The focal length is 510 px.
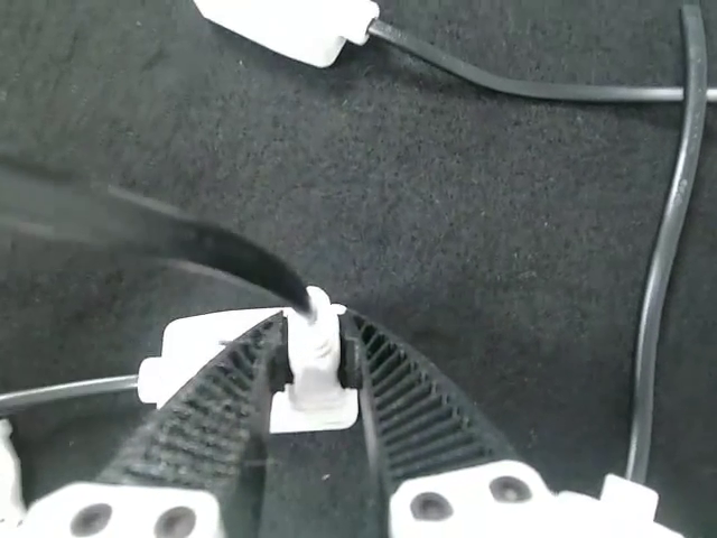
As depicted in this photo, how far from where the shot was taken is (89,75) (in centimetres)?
16.3

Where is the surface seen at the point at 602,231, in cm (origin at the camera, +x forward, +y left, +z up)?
(14.2, -6.9, 0.8)

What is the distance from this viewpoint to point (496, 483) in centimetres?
7.9

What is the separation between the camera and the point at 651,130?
0.471ft

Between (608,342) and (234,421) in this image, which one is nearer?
(234,421)

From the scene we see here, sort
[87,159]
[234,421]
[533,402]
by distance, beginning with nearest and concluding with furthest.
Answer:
1. [234,421]
2. [533,402]
3. [87,159]

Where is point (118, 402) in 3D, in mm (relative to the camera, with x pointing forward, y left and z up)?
(149, 68, -41)

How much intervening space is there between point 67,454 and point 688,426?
0.171 metres

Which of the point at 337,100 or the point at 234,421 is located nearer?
the point at 234,421

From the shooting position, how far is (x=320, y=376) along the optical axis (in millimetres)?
122

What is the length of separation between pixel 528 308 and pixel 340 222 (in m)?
0.058

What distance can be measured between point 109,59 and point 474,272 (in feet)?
0.434

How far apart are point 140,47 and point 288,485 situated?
141 millimetres

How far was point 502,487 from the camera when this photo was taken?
0.079 m

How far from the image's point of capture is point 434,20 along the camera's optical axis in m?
0.154

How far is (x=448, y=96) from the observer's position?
15.1 centimetres

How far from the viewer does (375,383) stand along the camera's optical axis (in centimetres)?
10.5

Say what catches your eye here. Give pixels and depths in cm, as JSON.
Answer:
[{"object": "white outlet socket", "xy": [196, 351], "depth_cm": 13.3}, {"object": "white two-prong plug", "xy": [315, 363], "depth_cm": 12.0}]
